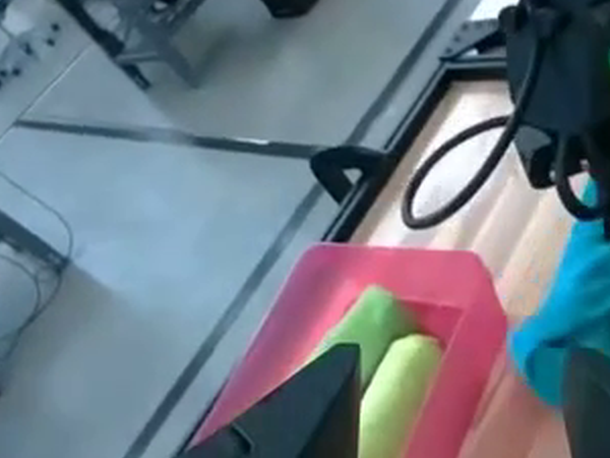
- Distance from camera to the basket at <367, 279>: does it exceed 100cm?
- No
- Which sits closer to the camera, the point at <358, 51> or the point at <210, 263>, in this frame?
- The point at <210, 263>
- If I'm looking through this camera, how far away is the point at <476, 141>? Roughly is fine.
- 63cm
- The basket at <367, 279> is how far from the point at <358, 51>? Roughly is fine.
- 220cm
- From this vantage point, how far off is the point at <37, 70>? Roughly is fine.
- 422cm
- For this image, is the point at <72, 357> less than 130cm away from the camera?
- No
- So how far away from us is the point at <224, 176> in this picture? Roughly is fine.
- 259cm
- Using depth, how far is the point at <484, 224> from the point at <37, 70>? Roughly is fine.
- 415cm
